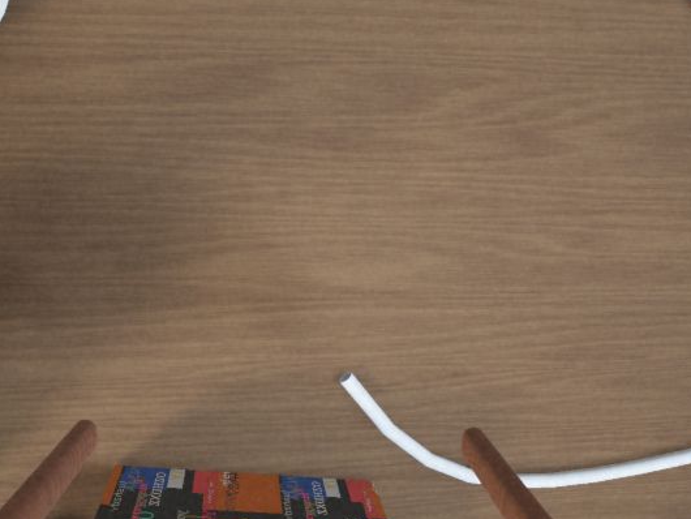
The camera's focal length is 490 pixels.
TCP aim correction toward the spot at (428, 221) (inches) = 2.4 right, 2.1 up
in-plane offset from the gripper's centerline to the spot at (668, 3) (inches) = 5.8 right, 5.3 up
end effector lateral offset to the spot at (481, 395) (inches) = 3.6 right
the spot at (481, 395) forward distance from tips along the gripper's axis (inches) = 3.6
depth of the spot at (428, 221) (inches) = 7.9
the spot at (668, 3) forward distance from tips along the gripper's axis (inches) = 3.2
